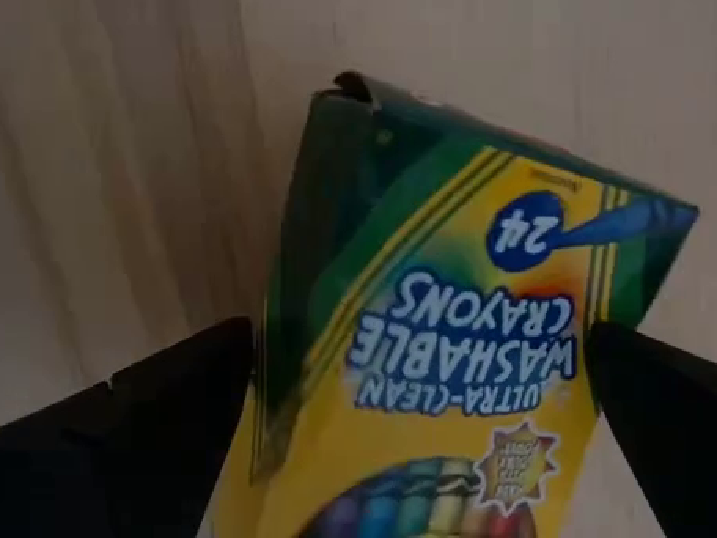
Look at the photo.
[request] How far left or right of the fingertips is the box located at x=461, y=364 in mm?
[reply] 3 right
